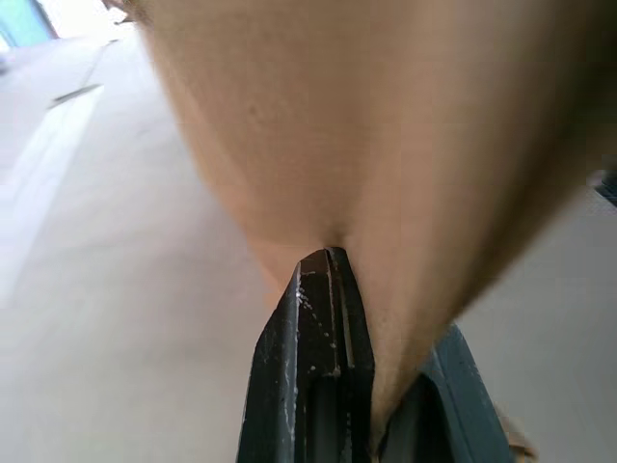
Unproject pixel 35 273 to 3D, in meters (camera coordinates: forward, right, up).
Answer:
(0.235, -0.172, -0.026)

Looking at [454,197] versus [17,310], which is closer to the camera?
[454,197]

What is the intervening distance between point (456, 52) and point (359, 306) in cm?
5.1

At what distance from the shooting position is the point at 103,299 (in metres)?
0.21

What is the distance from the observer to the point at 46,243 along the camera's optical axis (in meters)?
0.25

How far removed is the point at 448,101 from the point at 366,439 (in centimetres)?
6.4

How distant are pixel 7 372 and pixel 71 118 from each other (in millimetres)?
299

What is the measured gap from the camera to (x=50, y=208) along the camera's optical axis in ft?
0.93

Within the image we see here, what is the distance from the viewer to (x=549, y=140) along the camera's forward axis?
67 mm

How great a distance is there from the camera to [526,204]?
7.3cm

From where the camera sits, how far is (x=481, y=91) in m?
0.07

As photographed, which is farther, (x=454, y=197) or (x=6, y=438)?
(x=6, y=438)

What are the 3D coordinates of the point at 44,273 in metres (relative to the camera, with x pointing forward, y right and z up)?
(0.233, -0.165, -0.025)

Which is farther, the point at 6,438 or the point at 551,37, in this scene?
the point at 6,438

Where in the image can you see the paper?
(386, 125)

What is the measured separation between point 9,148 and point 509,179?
45.5 cm

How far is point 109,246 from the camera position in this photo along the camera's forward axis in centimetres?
24.1

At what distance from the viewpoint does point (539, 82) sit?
6.3cm
